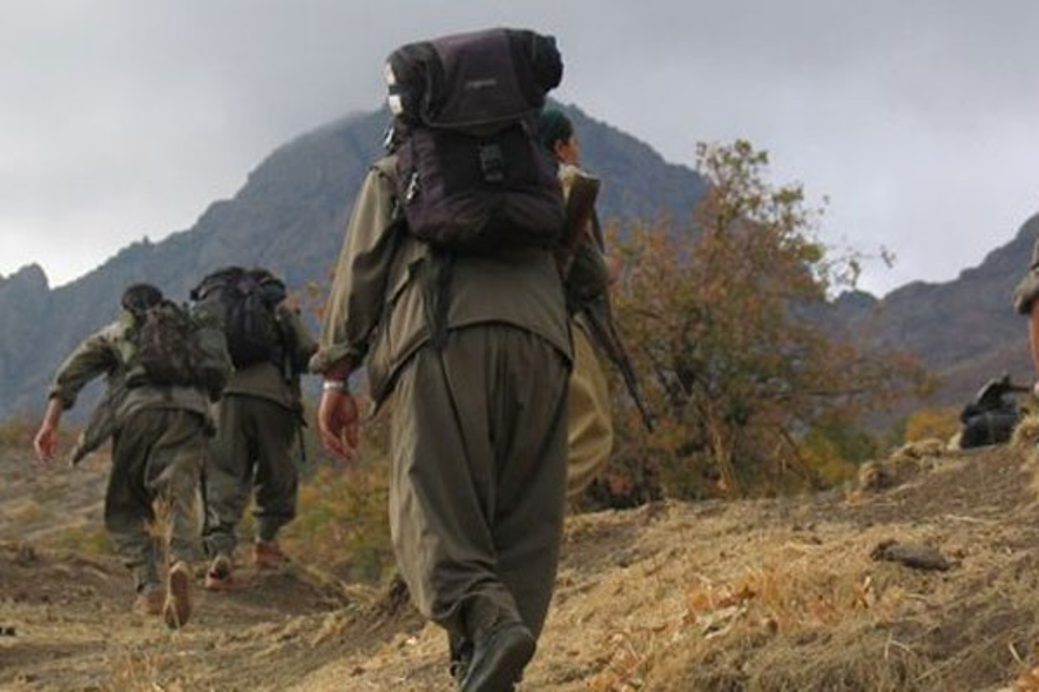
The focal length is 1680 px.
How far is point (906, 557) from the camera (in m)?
5.844
